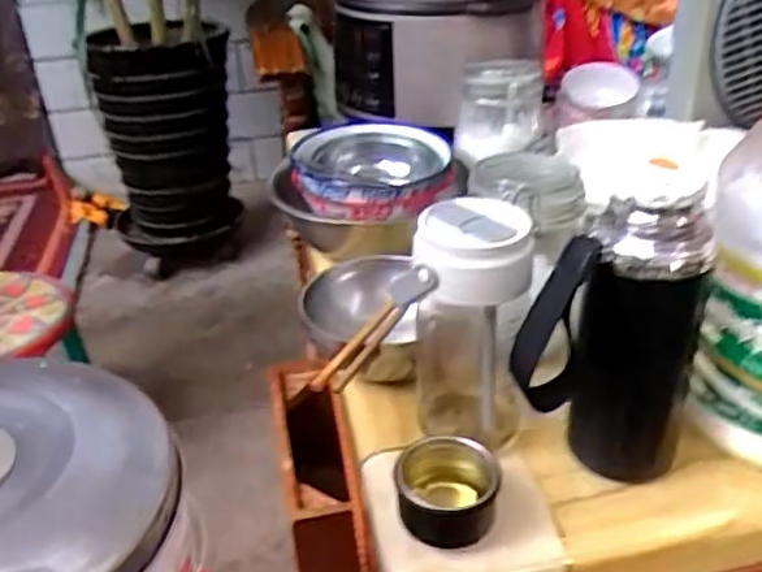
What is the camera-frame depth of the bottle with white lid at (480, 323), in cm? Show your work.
Edge pixels: (488, 197), (488, 448)
Actual span parallel to the image plane ≈ 18.3 cm
Apparent span = 448 - 197 = 251 px
Focal length ≈ 750 px
Distance = focal length * actual span / apparent span = 750 * 18.3 / 251 = 54.7 cm
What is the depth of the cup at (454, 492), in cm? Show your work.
Edge pixels: (447, 436), (447, 549)
Actual span parallel to the image plane ≈ 7.6 cm
Apparent span = 549 - 436 = 113 px
Distance = focal length * actual span / apparent span = 750 * 7.6 / 113 = 50.4 cm
